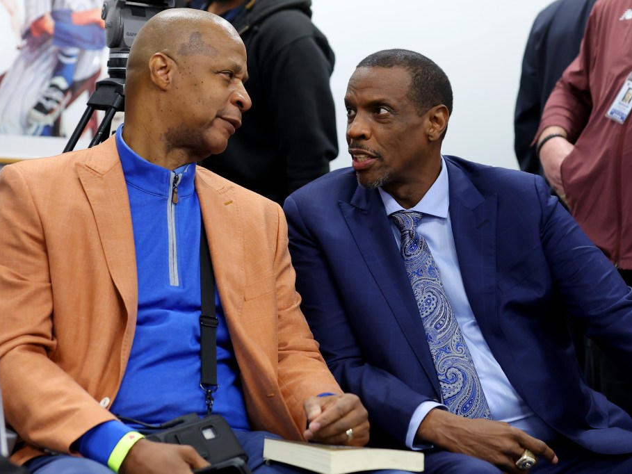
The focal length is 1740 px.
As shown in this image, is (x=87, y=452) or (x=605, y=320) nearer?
(x=87, y=452)

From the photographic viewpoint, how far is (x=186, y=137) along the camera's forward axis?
14.4 ft

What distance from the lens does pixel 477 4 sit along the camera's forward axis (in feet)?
28.1

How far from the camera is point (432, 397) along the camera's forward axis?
445 cm

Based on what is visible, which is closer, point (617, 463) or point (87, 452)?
point (87, 452)

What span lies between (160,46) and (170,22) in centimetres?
8

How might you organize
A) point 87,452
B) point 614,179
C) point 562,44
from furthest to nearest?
point 562,44
point 614,179
point 87,452

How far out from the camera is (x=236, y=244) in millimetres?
4377

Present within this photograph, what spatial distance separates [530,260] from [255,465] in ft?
4.12

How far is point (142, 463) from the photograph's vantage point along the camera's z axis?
3358mm

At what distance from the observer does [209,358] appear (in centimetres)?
403

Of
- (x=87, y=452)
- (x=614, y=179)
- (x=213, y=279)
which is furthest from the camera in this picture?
(x=614, y=179)

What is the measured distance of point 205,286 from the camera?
4.18 meters

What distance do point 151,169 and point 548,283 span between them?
3.86 feet

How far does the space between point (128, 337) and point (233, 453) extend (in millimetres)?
419

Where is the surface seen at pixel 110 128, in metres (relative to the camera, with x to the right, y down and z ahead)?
(-0.63, -0.33, 5.38)

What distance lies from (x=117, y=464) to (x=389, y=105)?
1.91 metres

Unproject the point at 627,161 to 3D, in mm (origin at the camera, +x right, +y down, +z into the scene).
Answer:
(995, -241, 5572)

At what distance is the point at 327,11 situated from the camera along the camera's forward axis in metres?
8.30

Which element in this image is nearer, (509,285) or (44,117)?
(509,285)

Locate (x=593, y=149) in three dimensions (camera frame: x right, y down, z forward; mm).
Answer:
(925, -293, 5817)

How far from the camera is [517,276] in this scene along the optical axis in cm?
475

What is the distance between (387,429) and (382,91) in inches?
45.2
